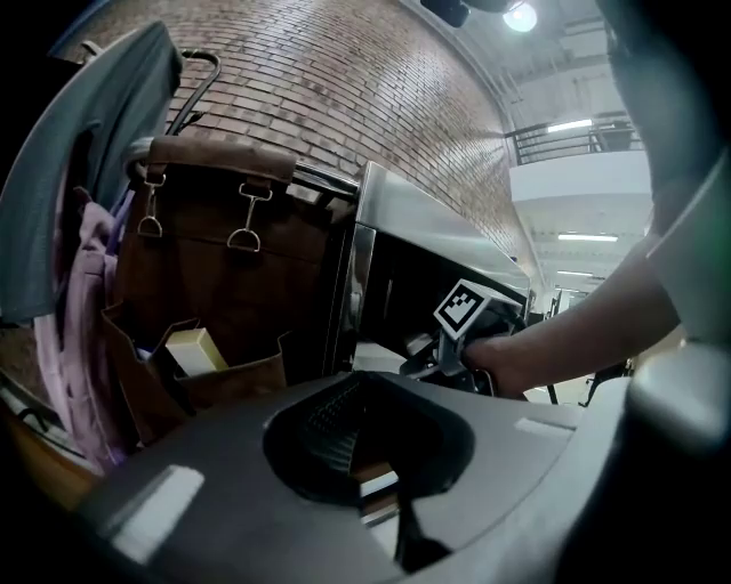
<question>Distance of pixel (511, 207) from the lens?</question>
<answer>~182.9 cm.</answer>
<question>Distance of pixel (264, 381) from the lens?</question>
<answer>~12.4 cm.</answer>
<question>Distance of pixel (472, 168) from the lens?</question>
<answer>~117.6 cm.</answer>
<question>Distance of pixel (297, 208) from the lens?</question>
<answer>~17.0 cm.</answer>
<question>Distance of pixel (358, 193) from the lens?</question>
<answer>~16.9 cm.</answer>
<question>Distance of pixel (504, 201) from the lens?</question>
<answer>~165.1 cm.</answer>
